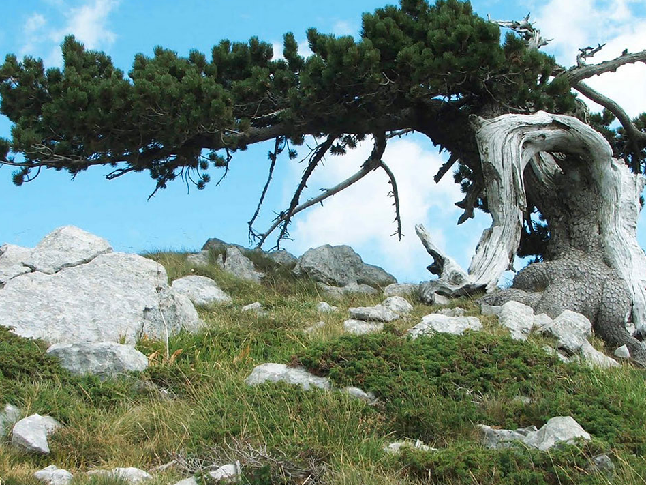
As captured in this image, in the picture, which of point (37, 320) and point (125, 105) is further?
point (125, 105)

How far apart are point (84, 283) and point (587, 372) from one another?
6.11 meters

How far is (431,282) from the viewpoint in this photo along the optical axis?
13.7 m

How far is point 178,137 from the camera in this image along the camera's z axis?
13.8 meters

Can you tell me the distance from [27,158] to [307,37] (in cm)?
529

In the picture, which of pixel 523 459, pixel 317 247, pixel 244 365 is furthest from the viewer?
pixel 317 247

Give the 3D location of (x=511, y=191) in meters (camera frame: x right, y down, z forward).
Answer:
(3.22, -0.87, 14.02)

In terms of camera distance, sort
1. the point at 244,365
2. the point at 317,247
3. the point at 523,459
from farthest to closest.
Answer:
the point at 317,247 → the point at 244,365 → the point at 523,459

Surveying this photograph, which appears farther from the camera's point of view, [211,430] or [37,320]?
[37,320]

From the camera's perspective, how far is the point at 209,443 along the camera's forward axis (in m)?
6.47

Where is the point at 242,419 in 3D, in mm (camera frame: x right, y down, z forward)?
(-641, 1425, 6799)

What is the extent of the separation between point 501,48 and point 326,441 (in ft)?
30.1

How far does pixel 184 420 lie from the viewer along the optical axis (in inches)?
280

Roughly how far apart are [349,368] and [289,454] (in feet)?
6.12

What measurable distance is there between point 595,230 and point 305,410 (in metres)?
8.98

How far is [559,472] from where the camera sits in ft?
18.5

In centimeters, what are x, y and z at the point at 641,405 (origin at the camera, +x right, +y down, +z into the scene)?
(291, 149, 752)

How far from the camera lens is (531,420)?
6.97 metres

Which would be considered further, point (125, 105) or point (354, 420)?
point (125, 105)

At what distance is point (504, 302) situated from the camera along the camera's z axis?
41.2ft

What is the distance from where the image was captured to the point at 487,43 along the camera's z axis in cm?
1356

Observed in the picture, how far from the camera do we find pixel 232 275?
14.5m

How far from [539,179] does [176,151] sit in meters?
6.69
